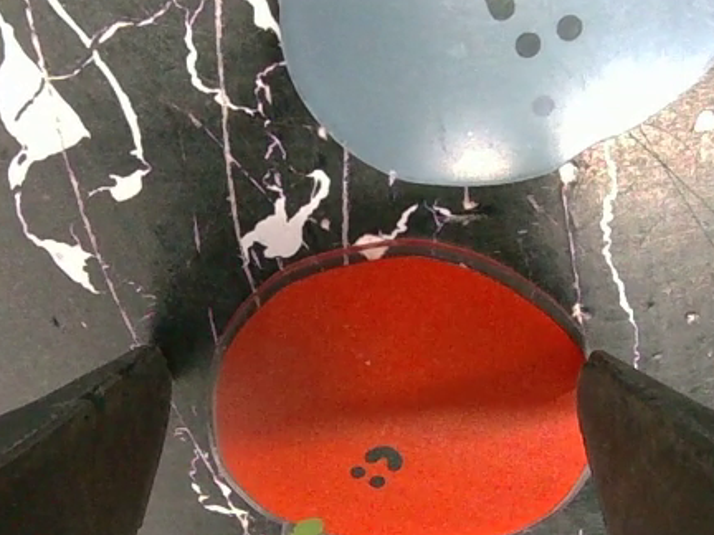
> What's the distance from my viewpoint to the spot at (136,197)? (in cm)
13.6 cm
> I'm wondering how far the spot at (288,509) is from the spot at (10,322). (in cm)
7.3 cm
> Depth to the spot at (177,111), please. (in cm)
12.9 cm
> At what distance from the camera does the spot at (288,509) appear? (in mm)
167 mm
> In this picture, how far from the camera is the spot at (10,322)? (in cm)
14.7 cm
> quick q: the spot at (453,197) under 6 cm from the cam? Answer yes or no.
no
